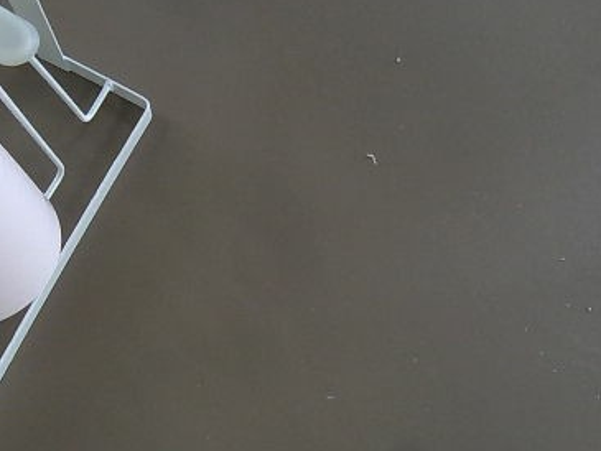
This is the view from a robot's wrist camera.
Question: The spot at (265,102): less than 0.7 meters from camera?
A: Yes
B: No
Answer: A

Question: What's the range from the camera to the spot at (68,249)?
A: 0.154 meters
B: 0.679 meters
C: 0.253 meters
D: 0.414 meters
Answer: D

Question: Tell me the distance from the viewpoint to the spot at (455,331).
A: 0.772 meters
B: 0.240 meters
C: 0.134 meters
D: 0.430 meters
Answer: D

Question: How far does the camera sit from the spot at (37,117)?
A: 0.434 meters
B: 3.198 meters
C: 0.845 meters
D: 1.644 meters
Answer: A

